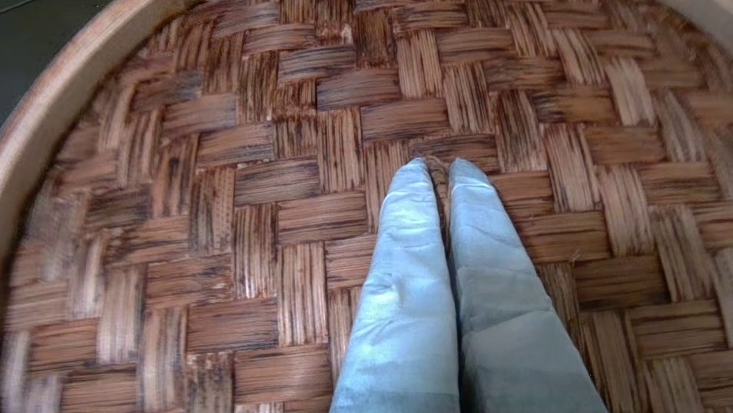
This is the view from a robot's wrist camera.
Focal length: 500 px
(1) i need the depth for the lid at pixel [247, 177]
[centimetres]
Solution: 16.2 cm.
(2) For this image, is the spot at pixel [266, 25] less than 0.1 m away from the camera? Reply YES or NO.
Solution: NO.
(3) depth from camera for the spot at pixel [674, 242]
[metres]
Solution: 0.138 m.
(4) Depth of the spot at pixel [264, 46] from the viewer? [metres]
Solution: 0.185 m.
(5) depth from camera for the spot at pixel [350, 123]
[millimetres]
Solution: 166 mm.
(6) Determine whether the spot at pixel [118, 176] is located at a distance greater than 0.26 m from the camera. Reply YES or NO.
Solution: NO.
